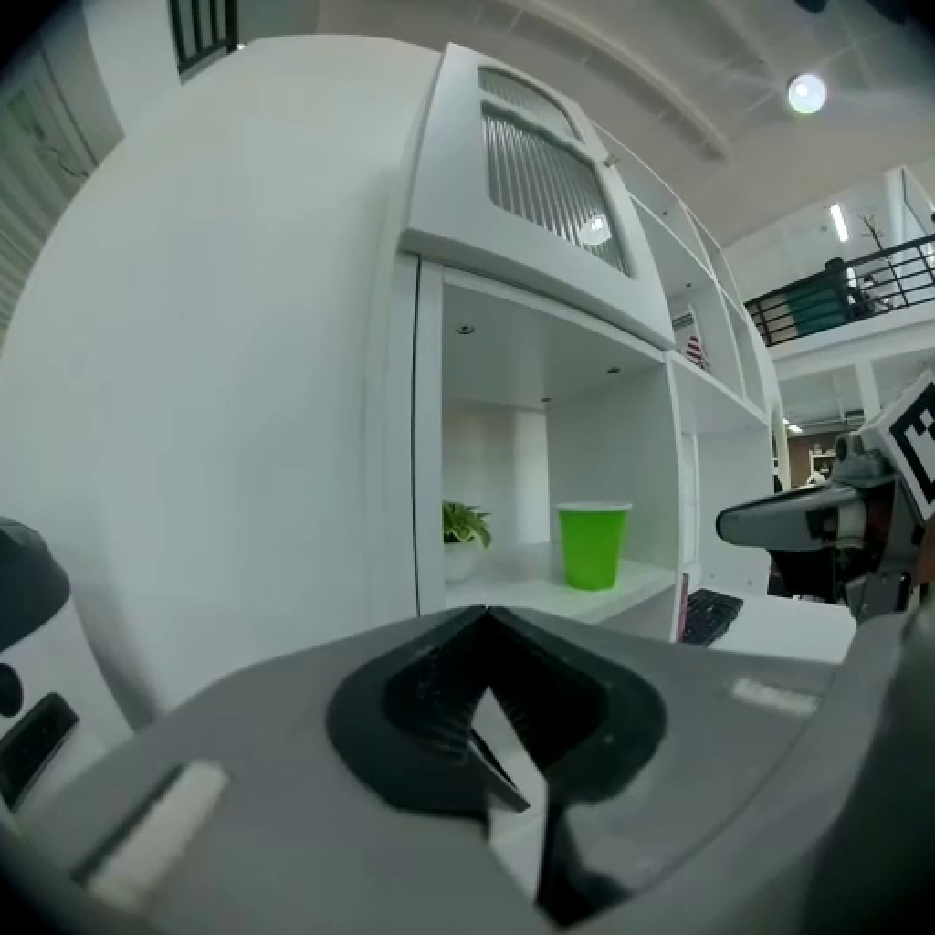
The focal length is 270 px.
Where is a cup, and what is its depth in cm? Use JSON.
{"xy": [588, 546], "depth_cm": 22.6}
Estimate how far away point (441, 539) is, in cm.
14.1
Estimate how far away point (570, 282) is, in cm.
18.3
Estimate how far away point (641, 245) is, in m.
0.252
